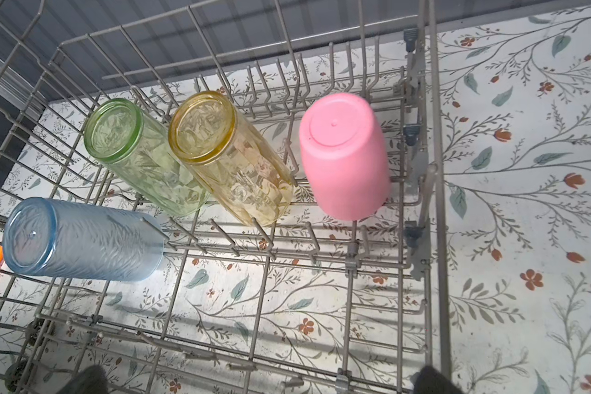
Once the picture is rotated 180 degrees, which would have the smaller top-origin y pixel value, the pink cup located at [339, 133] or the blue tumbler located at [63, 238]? the blue tumbler
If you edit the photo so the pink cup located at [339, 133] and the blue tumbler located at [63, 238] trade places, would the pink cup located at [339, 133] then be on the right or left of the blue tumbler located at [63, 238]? left
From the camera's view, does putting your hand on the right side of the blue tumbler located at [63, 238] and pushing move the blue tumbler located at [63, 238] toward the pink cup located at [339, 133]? no
